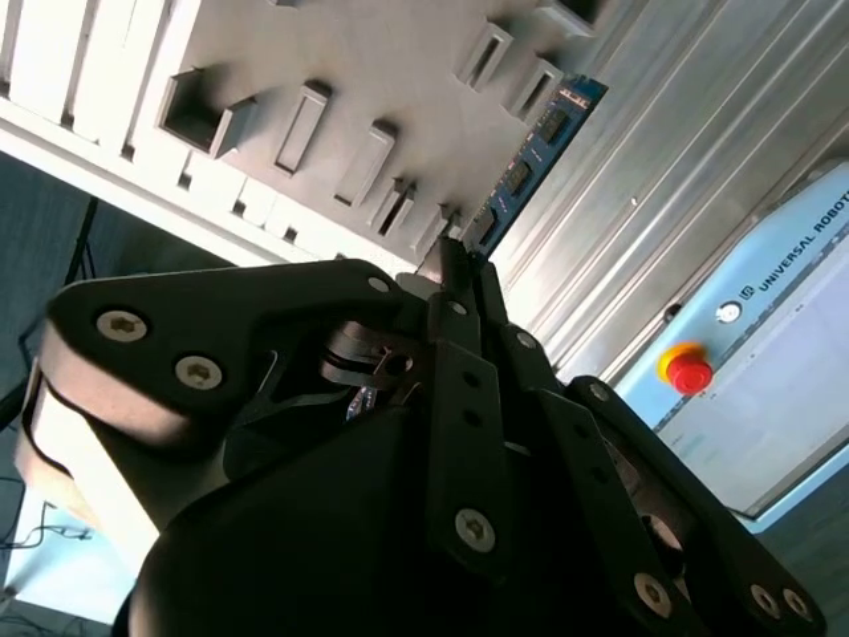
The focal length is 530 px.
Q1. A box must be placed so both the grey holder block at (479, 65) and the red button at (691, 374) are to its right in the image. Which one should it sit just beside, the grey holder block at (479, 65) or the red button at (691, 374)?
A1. the grey holder block

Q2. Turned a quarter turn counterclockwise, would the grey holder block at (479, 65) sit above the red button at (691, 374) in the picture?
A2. no

